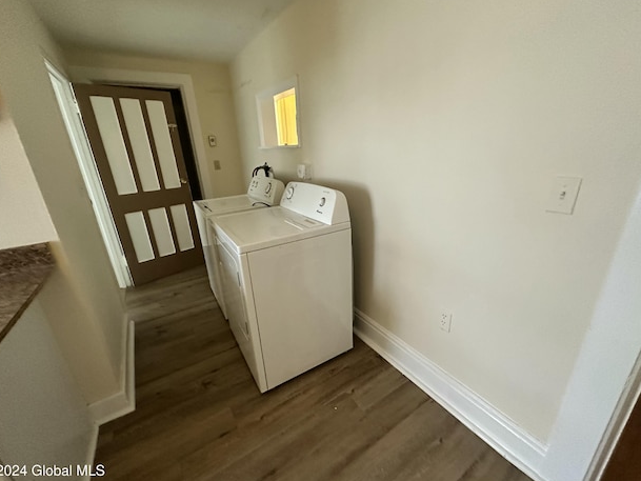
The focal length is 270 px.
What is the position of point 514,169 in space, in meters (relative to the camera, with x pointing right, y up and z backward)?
(0.68, 0.25, -0.95)

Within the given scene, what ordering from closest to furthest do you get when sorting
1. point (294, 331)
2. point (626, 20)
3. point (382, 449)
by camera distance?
point (626, 20), point (382, 449), point (294, 331)

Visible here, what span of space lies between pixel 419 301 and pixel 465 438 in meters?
0.64

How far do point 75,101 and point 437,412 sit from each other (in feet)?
11.6

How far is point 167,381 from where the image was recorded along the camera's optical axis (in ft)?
5.34

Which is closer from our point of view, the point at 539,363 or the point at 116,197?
the point at 539,363

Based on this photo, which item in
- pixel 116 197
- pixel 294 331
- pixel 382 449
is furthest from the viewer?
pixel 116 197

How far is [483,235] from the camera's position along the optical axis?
1.08 metres

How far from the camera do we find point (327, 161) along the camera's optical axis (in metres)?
1.88

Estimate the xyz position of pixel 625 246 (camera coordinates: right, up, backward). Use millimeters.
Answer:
(847, -18, -743)

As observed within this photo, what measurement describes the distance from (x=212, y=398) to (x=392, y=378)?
1033 millimetres

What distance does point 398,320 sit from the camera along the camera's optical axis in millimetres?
1608

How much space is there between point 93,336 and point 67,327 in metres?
0.11

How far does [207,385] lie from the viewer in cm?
158

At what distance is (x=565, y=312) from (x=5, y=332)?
1689mm

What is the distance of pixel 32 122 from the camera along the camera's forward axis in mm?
1152

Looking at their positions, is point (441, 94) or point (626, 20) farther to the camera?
point (441, 94)

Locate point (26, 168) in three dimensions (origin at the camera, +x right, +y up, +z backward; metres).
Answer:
(-1.11, 0.27, -1.02)

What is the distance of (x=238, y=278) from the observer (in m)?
1.36

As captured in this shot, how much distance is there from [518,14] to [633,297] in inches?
35.8

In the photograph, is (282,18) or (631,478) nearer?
(631,478)

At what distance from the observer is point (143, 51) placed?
2469 mm

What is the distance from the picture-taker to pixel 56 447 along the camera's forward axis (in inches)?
38.7
